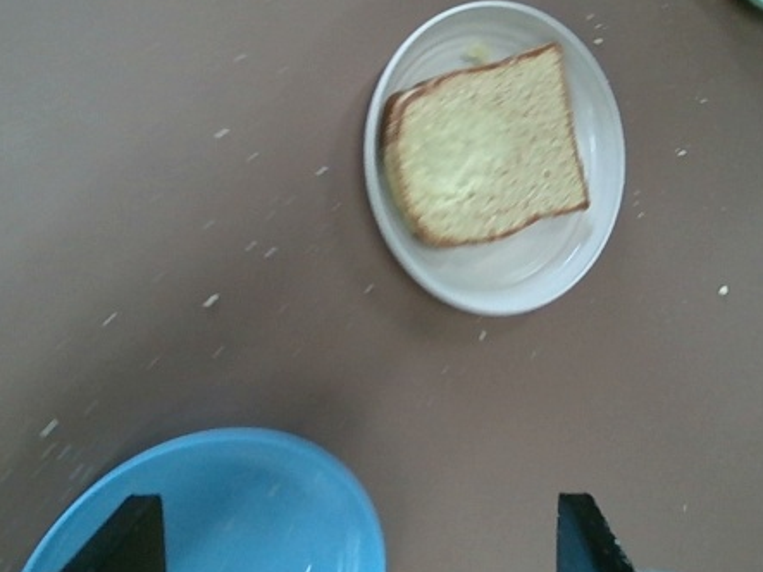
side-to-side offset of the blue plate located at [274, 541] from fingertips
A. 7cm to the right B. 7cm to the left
B.
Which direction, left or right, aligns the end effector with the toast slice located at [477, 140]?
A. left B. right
B.
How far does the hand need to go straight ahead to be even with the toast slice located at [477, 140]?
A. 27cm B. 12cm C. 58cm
A.
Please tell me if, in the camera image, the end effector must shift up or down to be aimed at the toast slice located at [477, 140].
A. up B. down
A.
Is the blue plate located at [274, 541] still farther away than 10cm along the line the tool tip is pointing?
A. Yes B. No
A.
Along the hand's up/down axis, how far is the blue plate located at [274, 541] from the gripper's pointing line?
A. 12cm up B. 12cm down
B.
